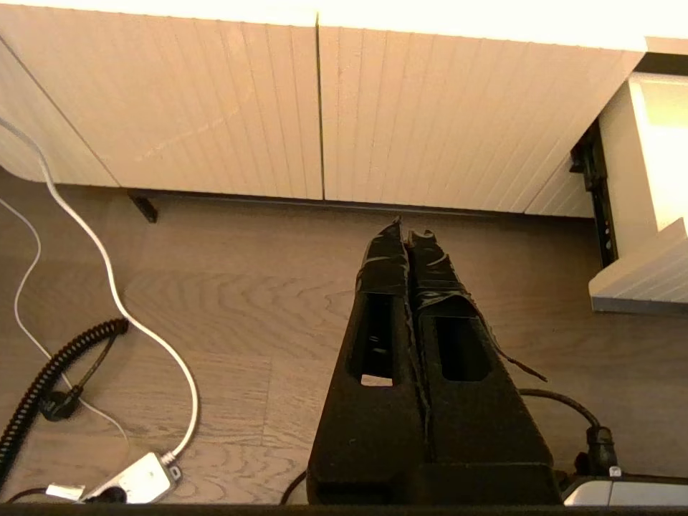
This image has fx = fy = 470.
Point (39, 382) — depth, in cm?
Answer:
64.9 cm.
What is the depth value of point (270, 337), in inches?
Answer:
28.3 in.
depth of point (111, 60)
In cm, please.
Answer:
43.8 cm.
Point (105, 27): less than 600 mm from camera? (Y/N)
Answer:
Y.
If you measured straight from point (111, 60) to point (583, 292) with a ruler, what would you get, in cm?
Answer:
74.4 cm.
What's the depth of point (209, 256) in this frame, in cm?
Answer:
75.8 cm.
